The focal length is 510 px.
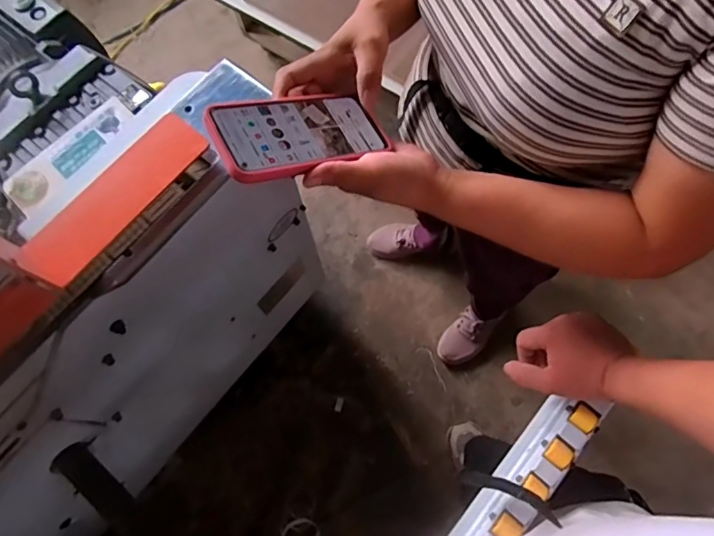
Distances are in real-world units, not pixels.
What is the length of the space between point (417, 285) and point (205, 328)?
0.69 m

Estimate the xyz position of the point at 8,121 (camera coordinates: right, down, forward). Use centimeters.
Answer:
(-49.5, -20.8, 72.7)

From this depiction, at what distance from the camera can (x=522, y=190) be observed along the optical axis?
0.47 metres

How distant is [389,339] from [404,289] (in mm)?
152

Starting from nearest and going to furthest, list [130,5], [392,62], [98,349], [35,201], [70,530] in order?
[35,201]
[98,349]
[70,530]
[392,62]
[130,5]

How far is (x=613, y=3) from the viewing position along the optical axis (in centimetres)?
38.5

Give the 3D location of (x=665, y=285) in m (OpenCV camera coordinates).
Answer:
(0.897, 0.052, 1.489)

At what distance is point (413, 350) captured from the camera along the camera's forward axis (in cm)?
146.2

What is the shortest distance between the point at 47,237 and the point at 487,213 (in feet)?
1.72

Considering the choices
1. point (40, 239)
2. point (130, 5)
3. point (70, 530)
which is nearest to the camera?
point (40, 239)

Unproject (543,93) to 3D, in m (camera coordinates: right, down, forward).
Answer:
(0.163, -0.153, 0.447)

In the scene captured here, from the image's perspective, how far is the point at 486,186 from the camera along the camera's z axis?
477 millimetres

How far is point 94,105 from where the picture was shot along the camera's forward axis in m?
0.74

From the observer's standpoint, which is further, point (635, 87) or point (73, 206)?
point (73, 206)

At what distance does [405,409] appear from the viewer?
1.42 metres

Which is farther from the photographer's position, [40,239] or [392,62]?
[392,62]

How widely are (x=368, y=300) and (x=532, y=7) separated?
3.701 feet

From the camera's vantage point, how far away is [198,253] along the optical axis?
0.93m

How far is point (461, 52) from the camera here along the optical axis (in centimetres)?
49.2

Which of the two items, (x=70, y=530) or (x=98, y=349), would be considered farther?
(x=70, y=530)

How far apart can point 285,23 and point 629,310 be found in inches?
48.94

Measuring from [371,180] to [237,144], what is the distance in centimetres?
11.8

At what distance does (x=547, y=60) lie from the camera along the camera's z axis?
1.413 ft
